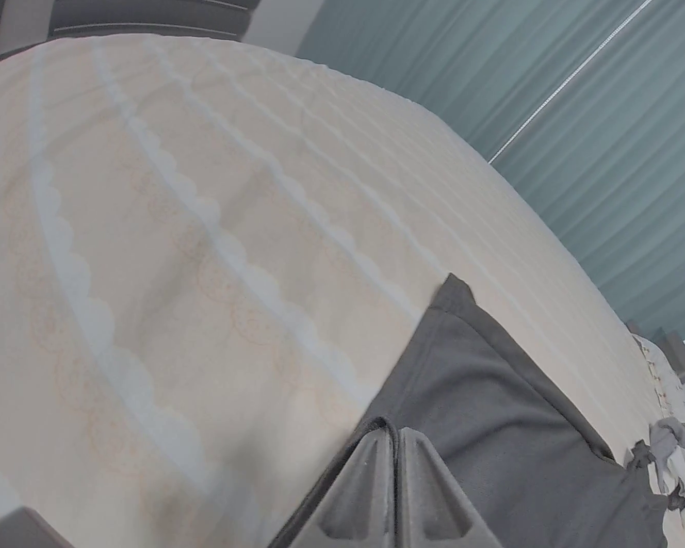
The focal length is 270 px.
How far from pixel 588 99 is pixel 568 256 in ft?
2.98

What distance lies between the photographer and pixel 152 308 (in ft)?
0.36

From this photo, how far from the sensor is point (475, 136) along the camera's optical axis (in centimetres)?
135.7

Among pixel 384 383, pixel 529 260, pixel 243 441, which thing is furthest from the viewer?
pixel 529 260

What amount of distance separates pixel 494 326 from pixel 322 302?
0.15 m

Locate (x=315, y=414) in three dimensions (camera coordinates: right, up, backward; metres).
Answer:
(-0.014, -0.064, -0.115)

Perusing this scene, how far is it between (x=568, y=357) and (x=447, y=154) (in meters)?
0.57

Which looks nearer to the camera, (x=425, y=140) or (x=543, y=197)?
(x=425, y=140)

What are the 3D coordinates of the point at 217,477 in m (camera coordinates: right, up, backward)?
(-0.051, -0.074, -0.082)

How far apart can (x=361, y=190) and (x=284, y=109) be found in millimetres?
158

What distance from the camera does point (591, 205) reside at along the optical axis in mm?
1061

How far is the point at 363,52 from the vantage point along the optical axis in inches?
62.31

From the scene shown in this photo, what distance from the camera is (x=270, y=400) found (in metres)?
0.11

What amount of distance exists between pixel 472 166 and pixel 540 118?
90.6 centimetres

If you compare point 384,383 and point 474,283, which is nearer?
point 384,383

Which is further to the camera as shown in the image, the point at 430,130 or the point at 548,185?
the point at 548,185

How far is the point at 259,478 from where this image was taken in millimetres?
88

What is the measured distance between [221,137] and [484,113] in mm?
1610

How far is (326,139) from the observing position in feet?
1.01

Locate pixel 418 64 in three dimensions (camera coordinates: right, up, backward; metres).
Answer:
(0.411, 1.320, -1.404)

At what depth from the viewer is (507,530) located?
0.310 feet

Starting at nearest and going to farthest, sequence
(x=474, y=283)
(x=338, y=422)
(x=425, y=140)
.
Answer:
(x=338, y=422), (x=474, y=283), (x=425, y=140)

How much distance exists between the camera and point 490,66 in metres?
1.16
